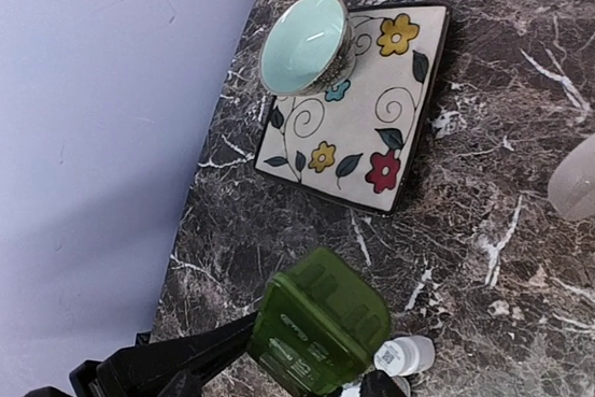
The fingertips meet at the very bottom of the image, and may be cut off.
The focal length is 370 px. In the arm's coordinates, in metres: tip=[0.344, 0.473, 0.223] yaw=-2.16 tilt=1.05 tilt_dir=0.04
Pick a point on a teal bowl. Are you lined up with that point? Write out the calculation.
Teal bowl: pixel (307, 53)
Spot straight below the gripper: (335, 379)
Error right in the image ~ -0.123 m
Error up in the image ~ 0.292 m
Image right, in the arm's axes = (cos(yaw), sin(yaw)) = (cos(-2.16), sin(-2.16)) = (-0.556, -0.831)
Image up, in the arm's axes = (-sin(yaw), cos(yaw)) = (0.831, -0.556)
Move = error right * image right + error up * image up = -0.123 * (-0.556, -0.831) + 0.292 * (0.831, -0.556) = (0.311, -0.060) m
New position = tip + move = (0.344, 0.473) + (0.311, -0.060) = (0.655, 0.413) m
Distance to move = sqrt(0.311**2 + (-0.060)**2) = 0.317 m
Lined up (within 0.02 m)? 0.317 >= 0.02, so no
